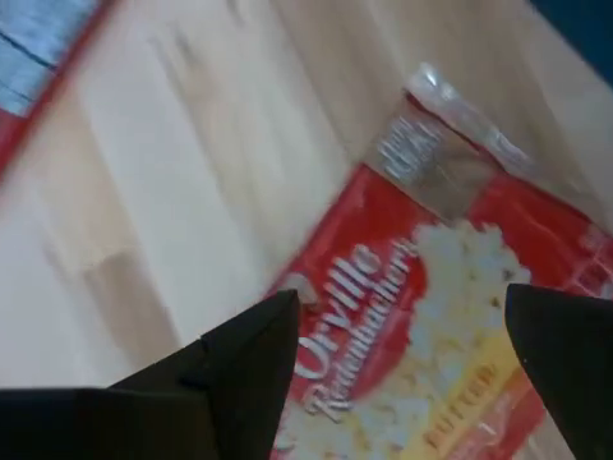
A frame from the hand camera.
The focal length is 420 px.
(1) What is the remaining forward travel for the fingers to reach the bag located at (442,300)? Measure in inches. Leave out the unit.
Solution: 0.7
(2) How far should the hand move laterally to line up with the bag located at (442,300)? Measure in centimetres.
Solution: 1.5 to the right
